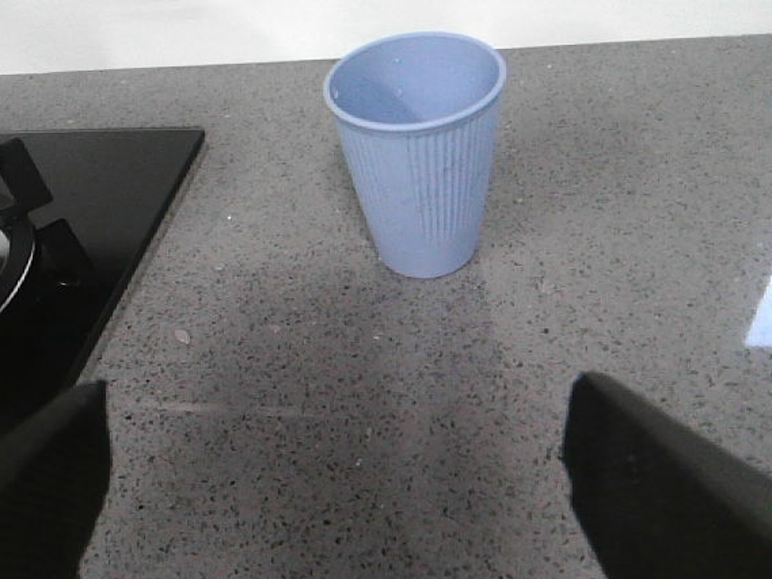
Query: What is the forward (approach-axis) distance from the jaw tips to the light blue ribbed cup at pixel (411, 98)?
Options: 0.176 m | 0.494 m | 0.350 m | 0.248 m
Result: 0.248 m
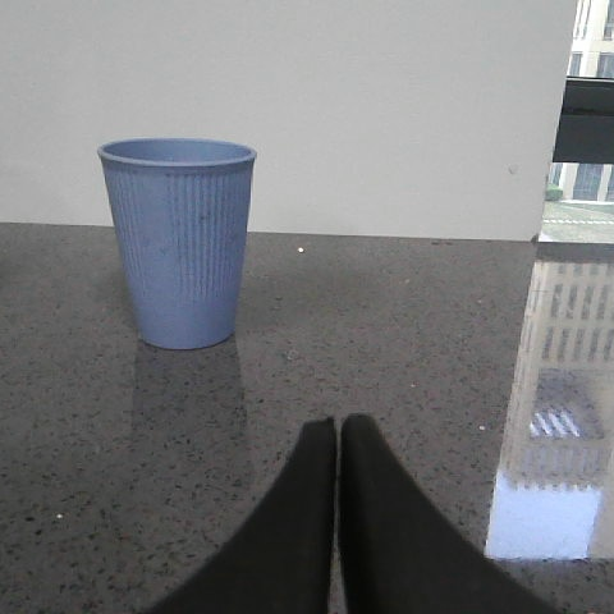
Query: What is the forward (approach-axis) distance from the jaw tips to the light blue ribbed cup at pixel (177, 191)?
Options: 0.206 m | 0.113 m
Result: 0.206 m
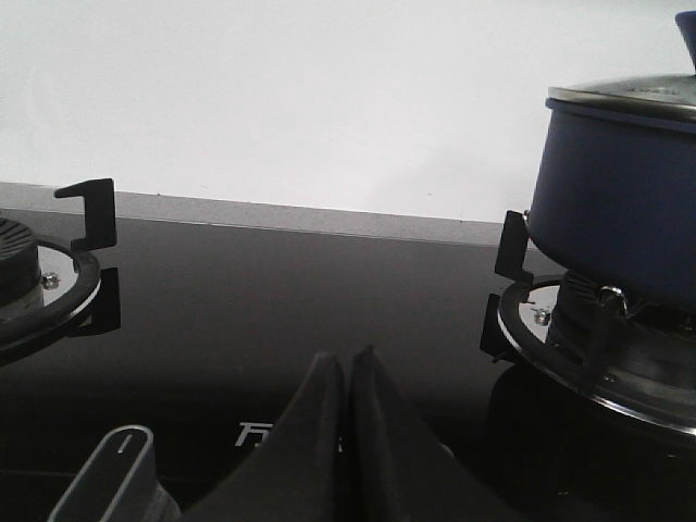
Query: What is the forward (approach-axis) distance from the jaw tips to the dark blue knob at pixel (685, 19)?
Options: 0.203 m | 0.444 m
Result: 0.203 m
